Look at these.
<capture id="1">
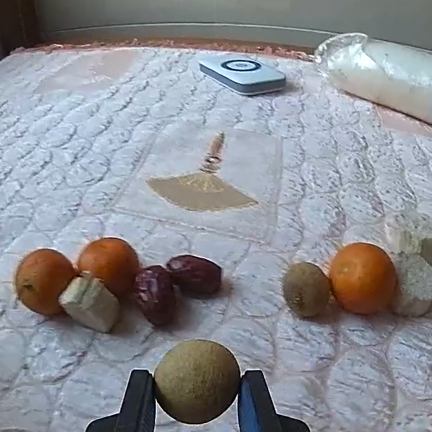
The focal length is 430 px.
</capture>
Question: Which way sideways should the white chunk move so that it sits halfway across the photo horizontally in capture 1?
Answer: right

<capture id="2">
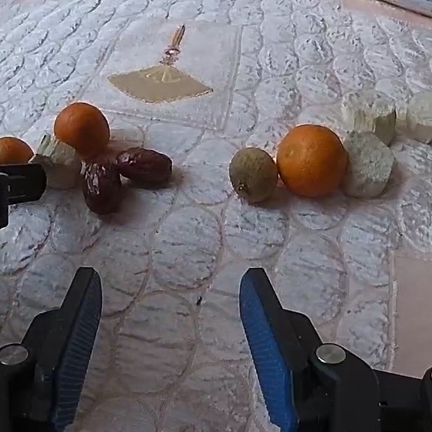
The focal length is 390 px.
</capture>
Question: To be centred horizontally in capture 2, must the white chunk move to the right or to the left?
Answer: left

